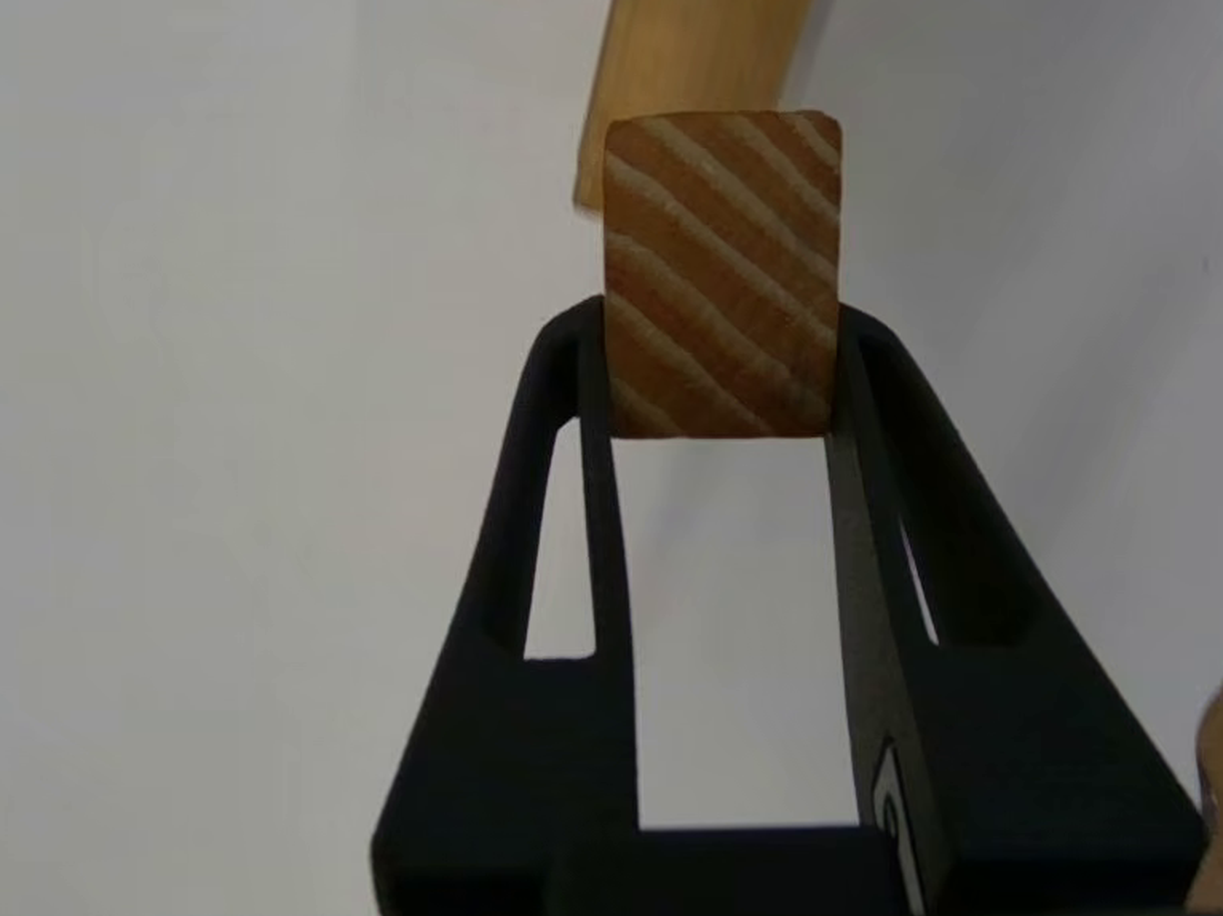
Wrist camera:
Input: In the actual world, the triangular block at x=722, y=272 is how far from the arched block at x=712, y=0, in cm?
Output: Looks like 6.6cm.
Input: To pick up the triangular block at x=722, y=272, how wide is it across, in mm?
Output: I'd estimate 24mm.
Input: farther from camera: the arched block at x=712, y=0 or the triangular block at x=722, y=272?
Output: The farther one is the arched block.
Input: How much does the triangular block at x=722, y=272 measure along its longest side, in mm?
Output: Roughly 35mm.
